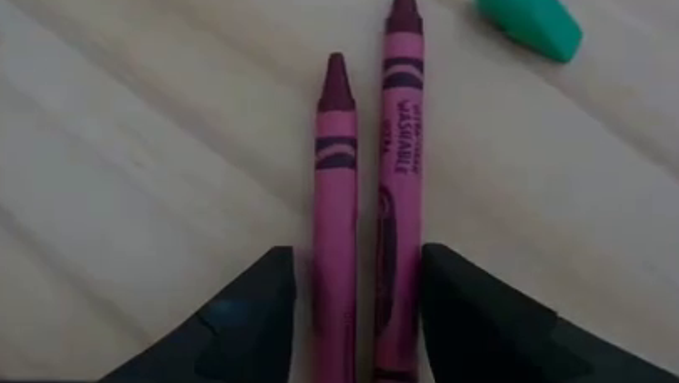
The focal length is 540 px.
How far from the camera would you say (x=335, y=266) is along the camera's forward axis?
0.10 metres

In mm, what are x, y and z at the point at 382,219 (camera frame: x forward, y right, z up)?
(102, 8, -5)

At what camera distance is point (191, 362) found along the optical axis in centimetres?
6.1

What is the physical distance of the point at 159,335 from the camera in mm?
101

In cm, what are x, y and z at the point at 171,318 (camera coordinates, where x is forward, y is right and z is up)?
(10.2, -3.2, -2.4)

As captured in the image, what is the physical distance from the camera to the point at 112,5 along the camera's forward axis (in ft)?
0.35

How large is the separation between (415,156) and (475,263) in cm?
2.4

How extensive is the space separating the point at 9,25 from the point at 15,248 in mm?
45

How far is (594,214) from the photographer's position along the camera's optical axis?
109 mm

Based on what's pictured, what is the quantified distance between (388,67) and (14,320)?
0.282 ft

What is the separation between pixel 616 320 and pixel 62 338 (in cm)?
10.5

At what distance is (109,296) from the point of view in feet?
0.33

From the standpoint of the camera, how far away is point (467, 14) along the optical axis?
11.2 cm

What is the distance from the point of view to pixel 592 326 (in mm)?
106

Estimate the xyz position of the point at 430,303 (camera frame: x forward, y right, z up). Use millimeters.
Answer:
(98, 16, -20)

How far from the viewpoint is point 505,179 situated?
10.8 centimetres

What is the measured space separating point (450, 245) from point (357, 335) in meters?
0.03

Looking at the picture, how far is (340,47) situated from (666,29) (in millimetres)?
67
